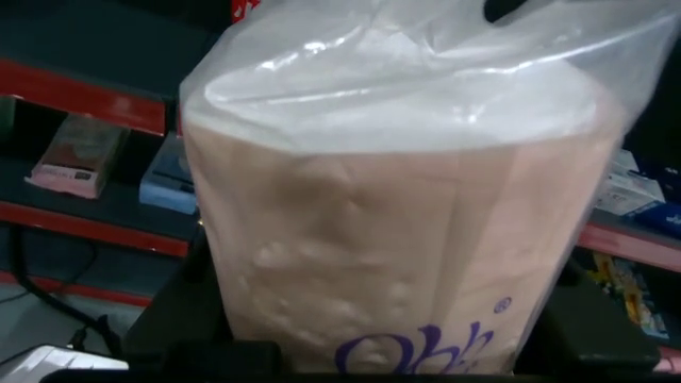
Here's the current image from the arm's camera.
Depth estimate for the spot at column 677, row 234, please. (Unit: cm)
roughly 50.6 cm

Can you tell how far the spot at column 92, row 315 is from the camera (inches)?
roughly 38.6 in

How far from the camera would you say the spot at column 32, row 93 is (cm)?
roughly 37.3 cm

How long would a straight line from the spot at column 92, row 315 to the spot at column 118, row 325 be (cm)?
roughly 7.4 cm

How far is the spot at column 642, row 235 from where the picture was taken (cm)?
roughly 49.6 cm

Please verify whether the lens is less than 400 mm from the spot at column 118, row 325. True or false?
false

